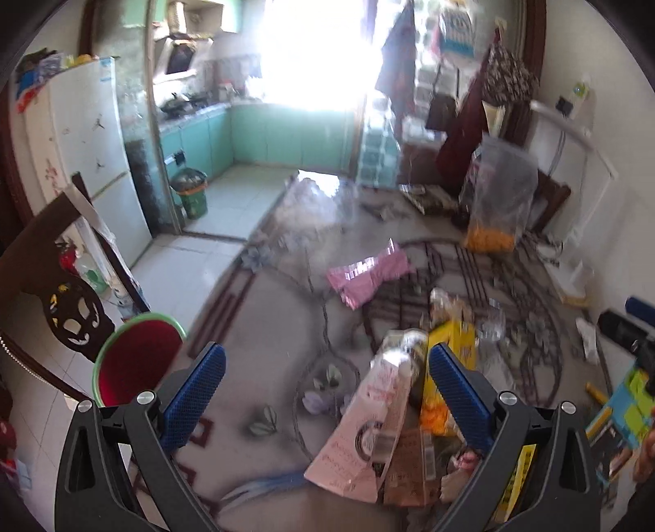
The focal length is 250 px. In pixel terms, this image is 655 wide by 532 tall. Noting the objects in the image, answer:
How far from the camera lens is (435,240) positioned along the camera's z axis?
528 millimetres

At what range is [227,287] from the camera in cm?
39.0

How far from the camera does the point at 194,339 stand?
0.316 m

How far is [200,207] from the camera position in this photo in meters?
1.787

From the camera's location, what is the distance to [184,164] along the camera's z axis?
1768 millimetres

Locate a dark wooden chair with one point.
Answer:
[45, 283]

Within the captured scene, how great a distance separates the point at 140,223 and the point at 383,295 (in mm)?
1801

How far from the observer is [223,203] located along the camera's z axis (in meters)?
1.980

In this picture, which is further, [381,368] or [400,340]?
[400,340]

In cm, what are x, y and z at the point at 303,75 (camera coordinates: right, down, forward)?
(-27.8, -226.7, 217.6)

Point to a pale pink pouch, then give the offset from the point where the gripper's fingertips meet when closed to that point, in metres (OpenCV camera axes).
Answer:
(364,425), offset (0.034, 0.101, 0.067)

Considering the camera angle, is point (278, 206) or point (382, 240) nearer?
point (382, 240)

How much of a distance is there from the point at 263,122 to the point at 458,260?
2.560m

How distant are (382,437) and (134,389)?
54.8 centimetres

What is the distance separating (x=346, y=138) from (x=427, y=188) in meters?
1.970

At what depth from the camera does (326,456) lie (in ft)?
0.656

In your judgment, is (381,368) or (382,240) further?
(382,240)

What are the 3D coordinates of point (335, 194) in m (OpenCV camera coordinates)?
(0.019, -0.212, 0.632)

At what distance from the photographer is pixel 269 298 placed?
0.382m

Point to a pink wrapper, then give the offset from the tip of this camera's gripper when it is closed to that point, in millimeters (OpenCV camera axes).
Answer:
(368, 277), offset (63, -32, 260)
